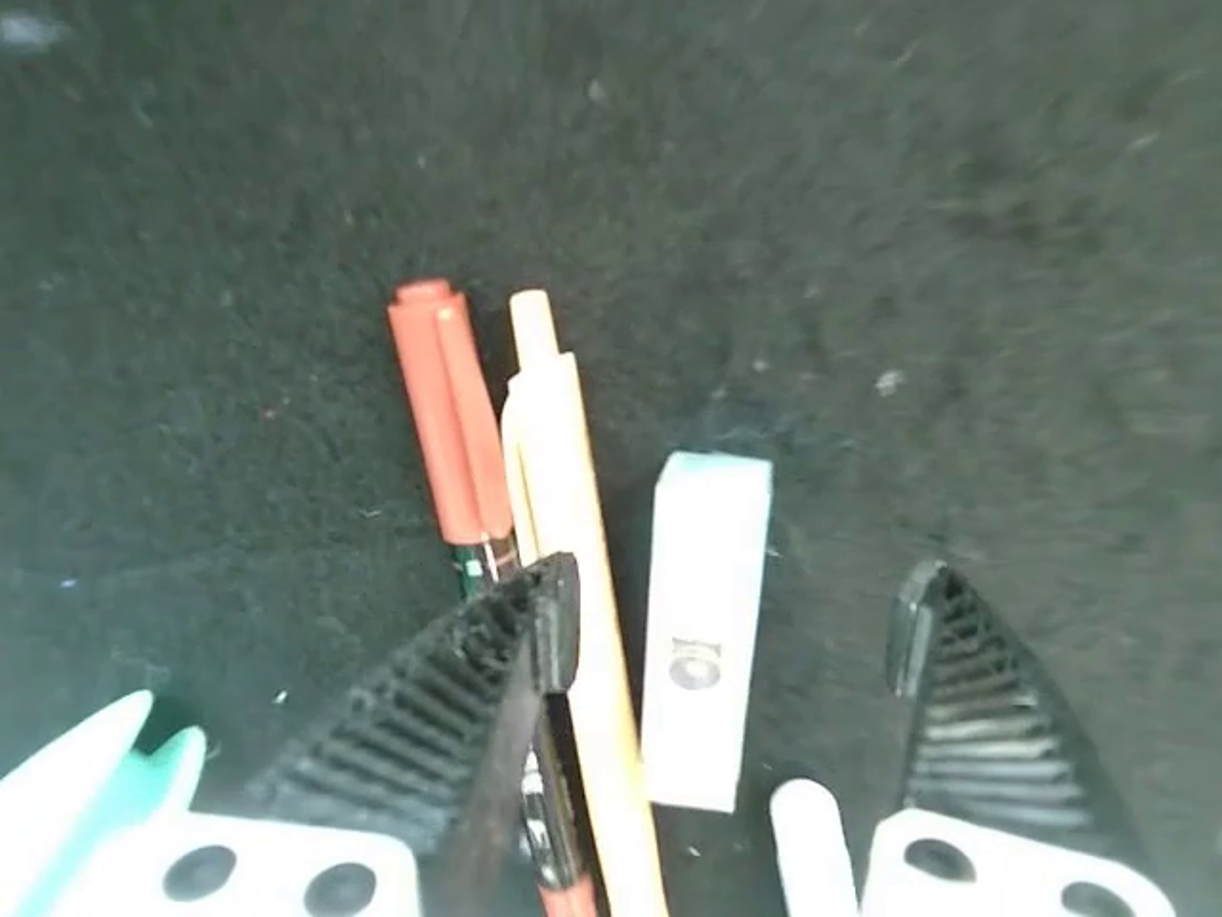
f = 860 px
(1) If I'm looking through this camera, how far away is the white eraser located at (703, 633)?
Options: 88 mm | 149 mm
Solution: 149 mm
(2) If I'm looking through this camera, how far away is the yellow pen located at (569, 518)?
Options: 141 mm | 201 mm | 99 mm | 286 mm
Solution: 141 mm
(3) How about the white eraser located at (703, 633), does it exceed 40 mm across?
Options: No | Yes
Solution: No
